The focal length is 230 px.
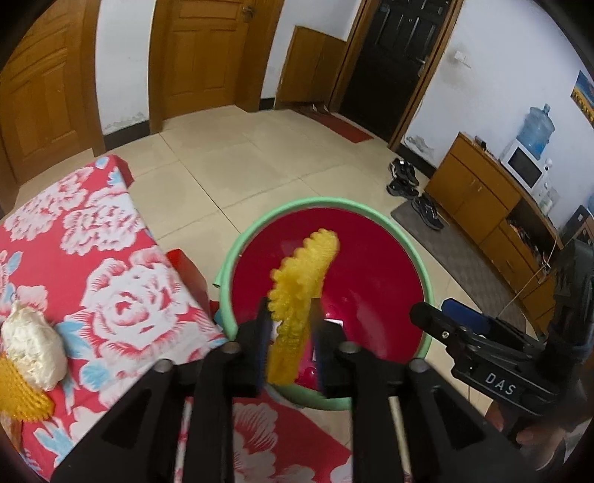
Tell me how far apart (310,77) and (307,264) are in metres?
2.38

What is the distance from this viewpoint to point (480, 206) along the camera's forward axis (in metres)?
1.12

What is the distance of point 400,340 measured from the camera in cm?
25.8

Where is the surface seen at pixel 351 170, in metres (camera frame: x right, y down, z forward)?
(0.388, -0.514, 1.464)

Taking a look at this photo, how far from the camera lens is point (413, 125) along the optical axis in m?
1.71

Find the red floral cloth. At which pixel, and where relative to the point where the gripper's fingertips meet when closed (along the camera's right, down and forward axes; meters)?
[111, 290], offset (-0.149, 0.002, 0.010)

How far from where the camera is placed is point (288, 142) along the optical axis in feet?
4.97

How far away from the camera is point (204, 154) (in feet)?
4.01

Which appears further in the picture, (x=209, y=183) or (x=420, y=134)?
(x=420, y=134)

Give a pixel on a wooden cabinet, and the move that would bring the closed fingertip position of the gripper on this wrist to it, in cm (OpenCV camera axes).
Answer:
(479, 201), offset (122.7, -33.0, 99.0)

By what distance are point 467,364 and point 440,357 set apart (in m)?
0.94

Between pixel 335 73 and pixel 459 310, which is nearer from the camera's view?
pixel 459 310

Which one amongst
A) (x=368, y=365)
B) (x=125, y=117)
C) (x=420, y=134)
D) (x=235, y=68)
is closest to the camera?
(x=368, y=365)

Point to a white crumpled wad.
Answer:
(32, 346)

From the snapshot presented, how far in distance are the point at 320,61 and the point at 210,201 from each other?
6.085ft

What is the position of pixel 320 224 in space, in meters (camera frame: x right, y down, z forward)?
(0.037, -0.029, 0.315)

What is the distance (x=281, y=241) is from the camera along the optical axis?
1.016 feet

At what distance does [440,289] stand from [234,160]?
52.42 inches

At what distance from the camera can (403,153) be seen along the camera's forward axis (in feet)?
6.29

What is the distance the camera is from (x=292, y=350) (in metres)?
0.10
